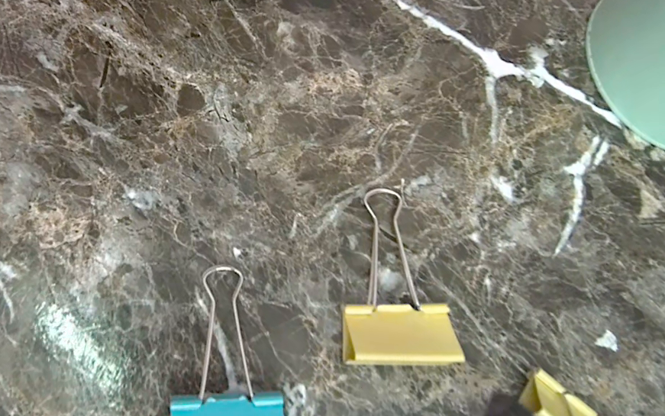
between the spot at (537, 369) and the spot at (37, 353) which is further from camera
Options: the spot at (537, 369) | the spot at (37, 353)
the spot at (537, 369)
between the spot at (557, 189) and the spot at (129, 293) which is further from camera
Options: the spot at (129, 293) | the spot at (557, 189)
the spot at (557, 189)
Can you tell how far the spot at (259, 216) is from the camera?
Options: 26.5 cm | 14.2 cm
26.5 cm
